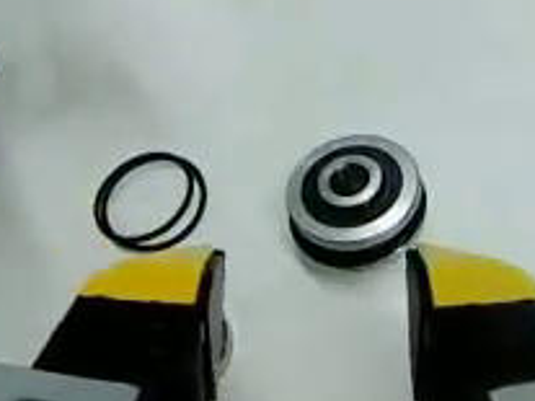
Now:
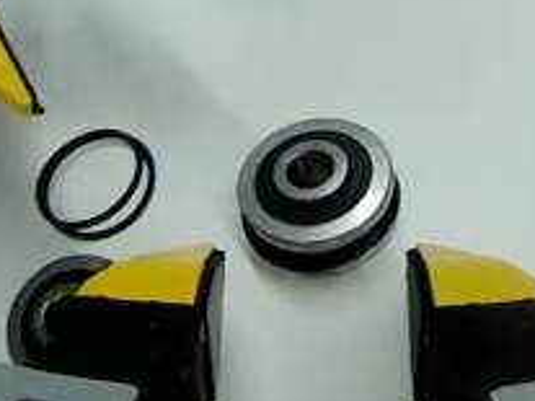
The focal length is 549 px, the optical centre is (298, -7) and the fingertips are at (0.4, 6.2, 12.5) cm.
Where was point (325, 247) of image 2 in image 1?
[363, 246]
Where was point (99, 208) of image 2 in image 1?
[156, 223]
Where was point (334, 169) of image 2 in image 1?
[370, 179]
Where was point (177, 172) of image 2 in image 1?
[226, 187]
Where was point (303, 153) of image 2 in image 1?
[343, 166]
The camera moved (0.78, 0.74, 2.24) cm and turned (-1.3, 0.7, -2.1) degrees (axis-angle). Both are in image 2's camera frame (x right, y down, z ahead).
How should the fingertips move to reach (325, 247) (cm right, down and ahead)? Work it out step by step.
Match in image 1: (363, 246)
Lens distortion: too large to triangulate
Estimated depth: about 12.3 cm
Right of the camera: about 0.7 cm
Down from the camera: about 6.2 cm
From the fingertips = (right, down, depth) - fingertips = (0.7, 6.2, 12.3) - (0.4, 6.2, 12.5) = (0.3, 0.0, -0.2) cm
Between the fingers? yes
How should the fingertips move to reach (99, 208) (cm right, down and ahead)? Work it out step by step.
Match in image 1: (156, 223)
Lens distortion: too large to triangulate
Estimated depth: about 16.3 cm
Right of the camera: about -6.6 cm
Down from the camera: about 7.1 cm
From the fingertips = (right, down, depth) - fingertips = (-6.6, 7.1, 16.3) - (0.4, 6.2, 12.5) = (-7.0, 0.9, 3.8) cm
Between the fingers? no
